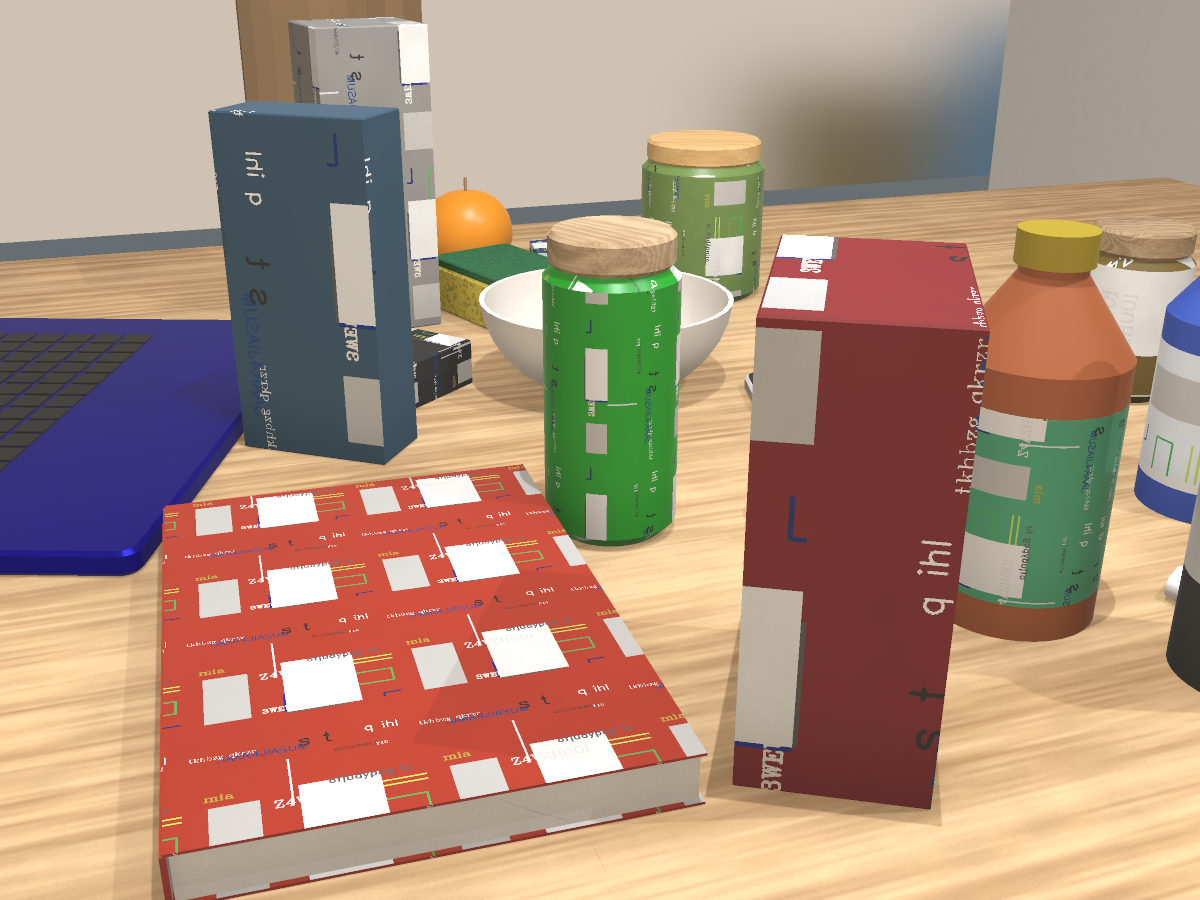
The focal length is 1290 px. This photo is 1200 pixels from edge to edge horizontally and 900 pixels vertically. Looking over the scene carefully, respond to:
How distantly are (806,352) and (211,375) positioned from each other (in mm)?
489

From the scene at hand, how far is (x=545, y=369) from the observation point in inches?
22.14

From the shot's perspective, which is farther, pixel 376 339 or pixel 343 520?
pixel 376 339

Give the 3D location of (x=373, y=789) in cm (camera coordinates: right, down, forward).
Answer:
(-6.8, 10.2, 38.6)

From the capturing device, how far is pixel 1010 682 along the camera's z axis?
0.48 metres

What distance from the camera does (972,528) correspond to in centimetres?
49.7

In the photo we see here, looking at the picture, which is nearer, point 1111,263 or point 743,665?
point 743,665

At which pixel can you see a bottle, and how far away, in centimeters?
(1045, 442), 47.2 centimeters

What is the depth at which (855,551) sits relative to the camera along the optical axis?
0.38m

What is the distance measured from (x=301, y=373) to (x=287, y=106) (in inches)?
5.20

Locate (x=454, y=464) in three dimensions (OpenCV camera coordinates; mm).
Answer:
(-75, 7, 665)

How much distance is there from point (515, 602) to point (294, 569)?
3.70 inches

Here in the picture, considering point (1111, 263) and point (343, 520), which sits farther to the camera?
point (1111, 263)

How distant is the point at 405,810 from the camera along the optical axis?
37.8 cm

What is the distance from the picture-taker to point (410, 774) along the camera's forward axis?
0.39 metres

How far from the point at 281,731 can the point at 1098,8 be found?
4.80 m

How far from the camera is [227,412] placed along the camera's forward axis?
70.0cm

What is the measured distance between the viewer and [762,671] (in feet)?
1.31
